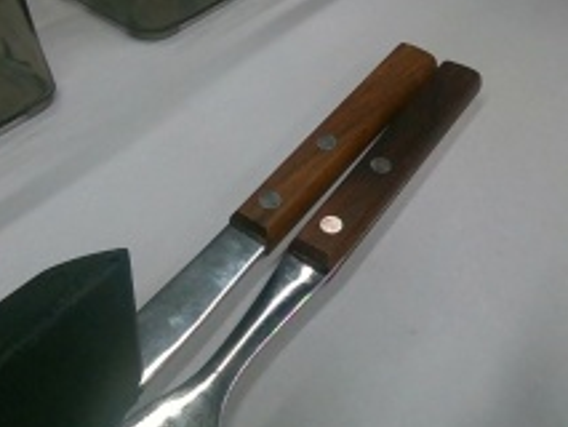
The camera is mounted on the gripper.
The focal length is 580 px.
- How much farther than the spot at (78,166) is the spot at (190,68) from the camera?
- Roughly 0.031 meters.
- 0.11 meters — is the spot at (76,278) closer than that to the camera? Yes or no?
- Yes.
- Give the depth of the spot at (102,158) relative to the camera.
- Roughly 0.179 meters.
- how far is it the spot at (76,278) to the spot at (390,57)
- Roughly 0.145 meters.
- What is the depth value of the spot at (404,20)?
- Roughly 0.232 meters.
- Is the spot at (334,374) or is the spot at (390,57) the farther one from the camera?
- The spot at (390,57).
